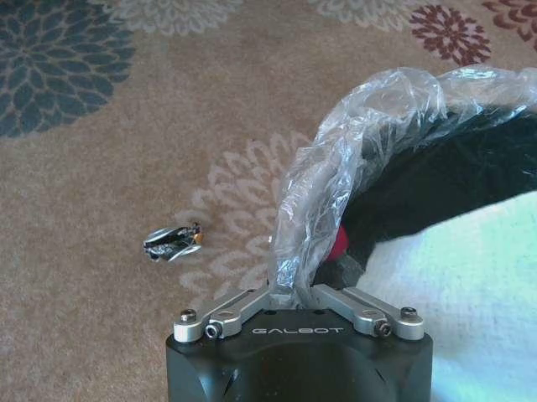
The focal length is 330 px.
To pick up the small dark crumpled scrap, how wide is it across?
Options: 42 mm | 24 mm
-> 42 mm
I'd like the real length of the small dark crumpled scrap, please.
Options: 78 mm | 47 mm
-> 78 mm
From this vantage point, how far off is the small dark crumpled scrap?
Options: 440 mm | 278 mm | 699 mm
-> 440 mm
